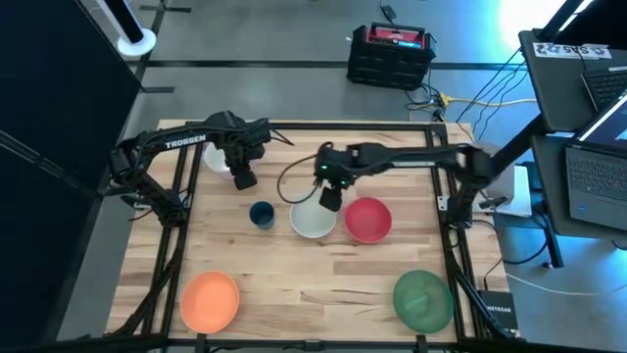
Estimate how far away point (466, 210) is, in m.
0.88
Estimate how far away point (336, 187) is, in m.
0.90
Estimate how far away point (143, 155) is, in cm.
67.9
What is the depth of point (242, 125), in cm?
81.5
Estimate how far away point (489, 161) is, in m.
0.70
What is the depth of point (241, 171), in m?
0.91
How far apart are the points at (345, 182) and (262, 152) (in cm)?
26.0
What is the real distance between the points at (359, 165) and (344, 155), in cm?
6.0
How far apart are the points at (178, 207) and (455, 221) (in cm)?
81.9
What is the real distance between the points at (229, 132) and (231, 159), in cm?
13.2
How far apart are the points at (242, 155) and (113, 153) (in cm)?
30.8
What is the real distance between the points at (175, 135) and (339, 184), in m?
0.44
